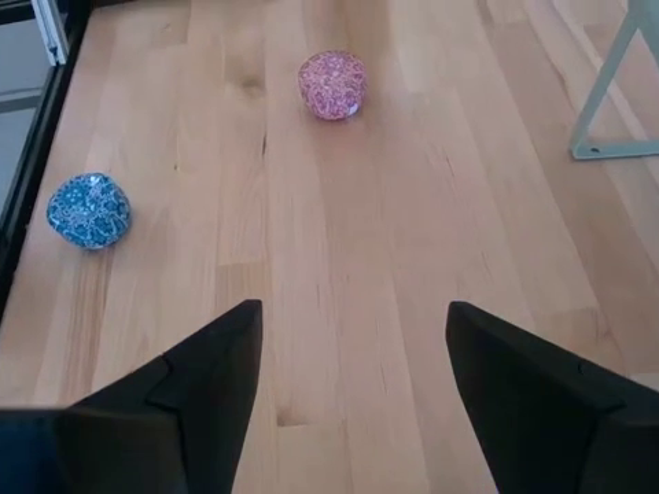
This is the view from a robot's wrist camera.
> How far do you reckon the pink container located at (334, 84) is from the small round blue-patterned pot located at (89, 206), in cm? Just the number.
23.6
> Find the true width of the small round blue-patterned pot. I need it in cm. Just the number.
6.7
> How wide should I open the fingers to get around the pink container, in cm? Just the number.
5.9
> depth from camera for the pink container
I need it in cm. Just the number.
40.2
